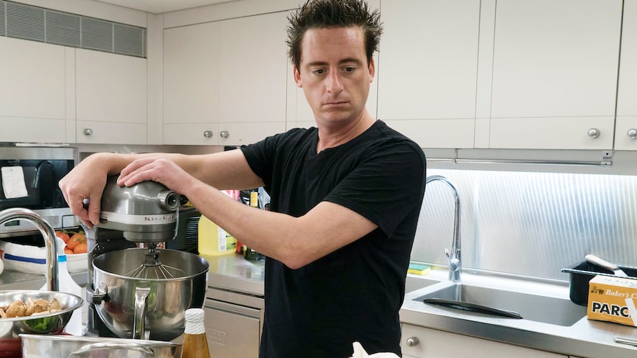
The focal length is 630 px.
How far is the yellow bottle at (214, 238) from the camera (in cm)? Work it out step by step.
Opposite edges: (202, 215), (202, 256)
Real size: about 21.4 cm
Apparent size = 256 - 215 = 41 px
Depth = focal length * real size / apparent size = 630 * 21.4 / 41 = 328.8 cm
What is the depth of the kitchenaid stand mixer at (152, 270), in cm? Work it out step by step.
Opposite edges: (150, 181), (151, 339)
Real size: about 29.2 cm
Apparent size = sqrt((151 - 150)^2 + (339 - 181)^2) = 158 px
Depth = focal length * real size / apparent size = 630 * 29.2 / 158 = 116.4 cm
